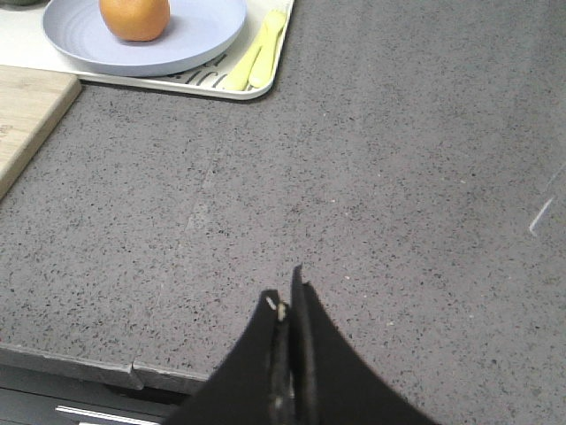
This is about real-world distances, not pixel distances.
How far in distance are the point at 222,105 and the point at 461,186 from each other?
241 mm

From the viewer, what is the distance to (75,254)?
33.2 centimetres

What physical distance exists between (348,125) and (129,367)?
0.289 metres

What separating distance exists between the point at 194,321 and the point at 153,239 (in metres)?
0.078

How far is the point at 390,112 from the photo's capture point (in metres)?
0.448

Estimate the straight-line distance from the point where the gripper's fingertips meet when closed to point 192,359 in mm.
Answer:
190

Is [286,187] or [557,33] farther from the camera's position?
[557,33]

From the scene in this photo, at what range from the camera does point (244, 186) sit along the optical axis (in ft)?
1.233

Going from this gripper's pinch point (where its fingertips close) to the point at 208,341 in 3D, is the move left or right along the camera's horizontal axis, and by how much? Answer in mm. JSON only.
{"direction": "left", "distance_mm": 51}

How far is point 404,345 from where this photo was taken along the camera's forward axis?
29.3cm

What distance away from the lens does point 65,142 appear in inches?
16.03

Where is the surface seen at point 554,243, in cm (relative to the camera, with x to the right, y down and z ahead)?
(21.8, 3.2, 35.1)

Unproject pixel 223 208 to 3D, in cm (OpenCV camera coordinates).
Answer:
(-4.7, 0.5, 36.0)

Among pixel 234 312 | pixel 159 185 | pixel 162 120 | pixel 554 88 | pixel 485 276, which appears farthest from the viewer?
pixel 554 88

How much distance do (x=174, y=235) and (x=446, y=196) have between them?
231 millimetres

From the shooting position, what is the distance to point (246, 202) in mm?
365

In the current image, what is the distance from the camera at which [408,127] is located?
43.3cm

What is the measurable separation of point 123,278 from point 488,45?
0.490 meters

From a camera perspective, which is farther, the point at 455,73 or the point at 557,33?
the point at 557,33

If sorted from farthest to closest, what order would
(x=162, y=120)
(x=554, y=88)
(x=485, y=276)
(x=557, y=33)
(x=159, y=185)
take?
(x=557, y=33), (x=554, y=88), (x=162, y=120), (x=159, y=185), (x=485, y=276)

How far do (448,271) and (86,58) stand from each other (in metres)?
0.392

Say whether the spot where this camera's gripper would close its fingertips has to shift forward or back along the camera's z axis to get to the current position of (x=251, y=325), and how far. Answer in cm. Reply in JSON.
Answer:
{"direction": "back", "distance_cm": 2.4}

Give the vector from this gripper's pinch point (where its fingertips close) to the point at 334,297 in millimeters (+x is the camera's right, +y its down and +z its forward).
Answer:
(36, 36, 196)

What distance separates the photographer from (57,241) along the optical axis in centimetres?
33.9

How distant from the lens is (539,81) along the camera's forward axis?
0.489 metres

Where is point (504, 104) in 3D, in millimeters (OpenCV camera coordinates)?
(236, -103, 462)

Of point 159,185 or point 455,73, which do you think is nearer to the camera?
point 159,185
